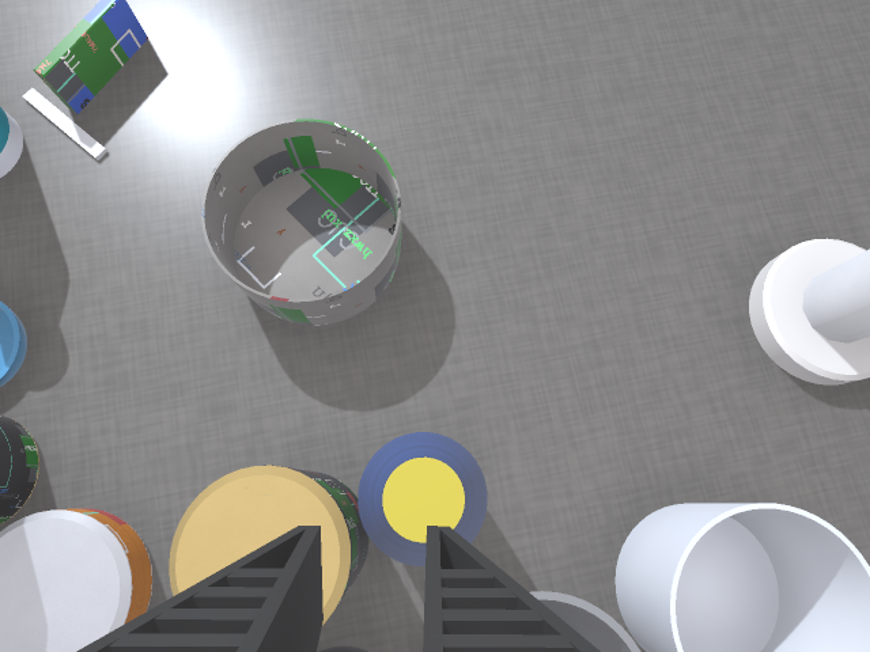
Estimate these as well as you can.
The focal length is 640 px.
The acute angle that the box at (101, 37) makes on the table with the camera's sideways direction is 56°.
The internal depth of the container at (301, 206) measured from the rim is 52 millimetres.
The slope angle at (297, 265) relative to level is 0°.
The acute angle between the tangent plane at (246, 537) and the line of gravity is 90°.
